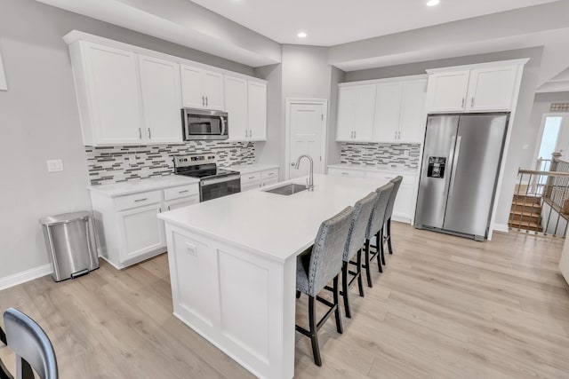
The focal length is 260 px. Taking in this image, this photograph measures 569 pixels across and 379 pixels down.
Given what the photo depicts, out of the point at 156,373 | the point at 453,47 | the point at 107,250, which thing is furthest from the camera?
the point at 453,47

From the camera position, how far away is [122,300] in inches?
92.2

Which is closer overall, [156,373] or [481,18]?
[156,373]

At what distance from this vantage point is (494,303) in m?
2.39

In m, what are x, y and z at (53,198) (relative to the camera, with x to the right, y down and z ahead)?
(-2.37, 0.09, 2.70)

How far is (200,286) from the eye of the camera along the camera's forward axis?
6.07 feet

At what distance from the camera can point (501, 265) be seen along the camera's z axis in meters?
3.05

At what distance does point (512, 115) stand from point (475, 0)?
1489mm

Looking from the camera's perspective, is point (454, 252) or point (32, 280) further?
point (454, 252)

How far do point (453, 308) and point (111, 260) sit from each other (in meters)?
3.50

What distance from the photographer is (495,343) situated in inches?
75.9

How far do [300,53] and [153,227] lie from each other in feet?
11.7

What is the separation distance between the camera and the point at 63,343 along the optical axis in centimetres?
188

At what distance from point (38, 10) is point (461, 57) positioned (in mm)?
5193

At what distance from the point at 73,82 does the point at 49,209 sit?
1338mm

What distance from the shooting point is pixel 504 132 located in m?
3.40

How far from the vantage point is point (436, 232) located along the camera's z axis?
13.2 ft

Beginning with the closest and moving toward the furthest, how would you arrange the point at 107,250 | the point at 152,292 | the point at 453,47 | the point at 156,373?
the point at 156,373 < the point at 152,292 < the point at 107,250 < the point at 453,47

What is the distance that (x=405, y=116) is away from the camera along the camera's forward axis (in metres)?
4.29

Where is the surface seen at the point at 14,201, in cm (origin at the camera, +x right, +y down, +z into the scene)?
(-254, 11, 247)

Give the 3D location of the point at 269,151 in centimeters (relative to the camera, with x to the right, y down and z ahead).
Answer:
(-27, -70, 482)

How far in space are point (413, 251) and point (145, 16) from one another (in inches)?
161

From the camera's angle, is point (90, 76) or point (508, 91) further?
point (508, 91)
